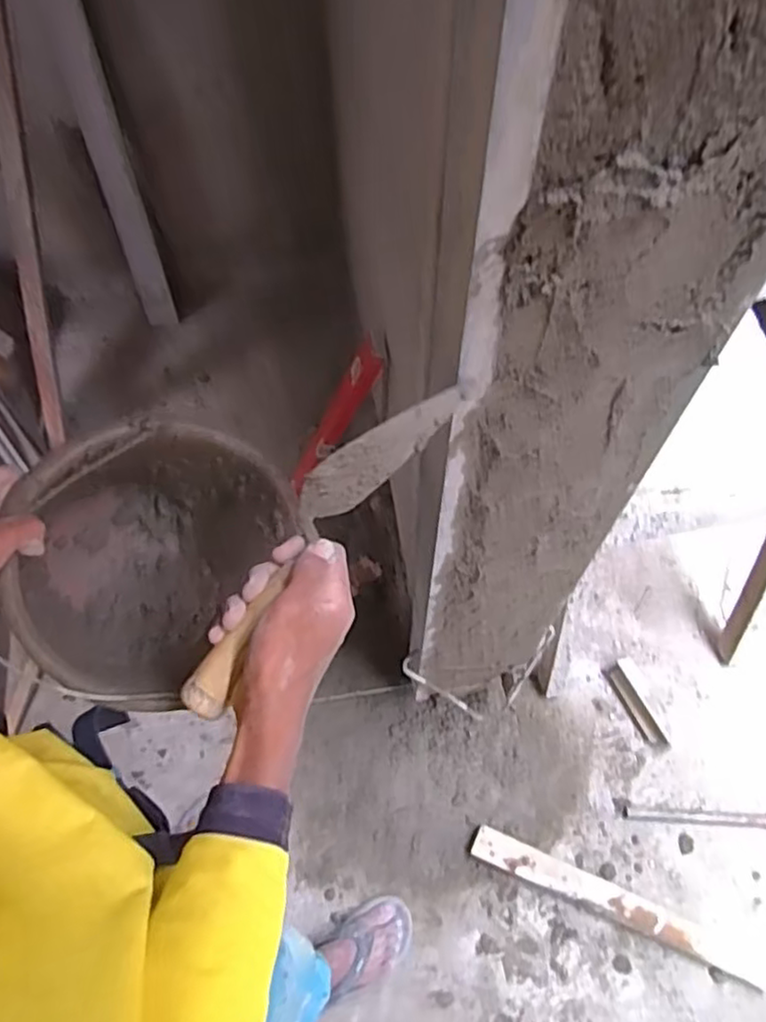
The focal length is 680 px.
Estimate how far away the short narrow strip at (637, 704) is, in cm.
138.4
